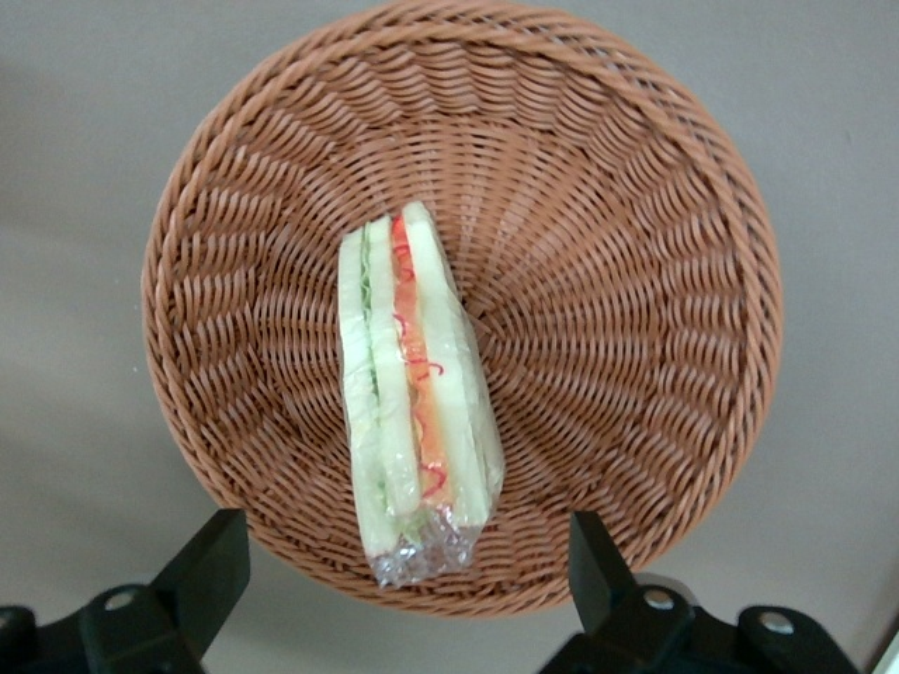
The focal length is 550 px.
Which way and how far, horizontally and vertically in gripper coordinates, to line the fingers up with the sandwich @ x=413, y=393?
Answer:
0.3 centimeters left; 2.5 centimeters up
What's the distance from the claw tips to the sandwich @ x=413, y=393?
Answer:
5.7 centimeters
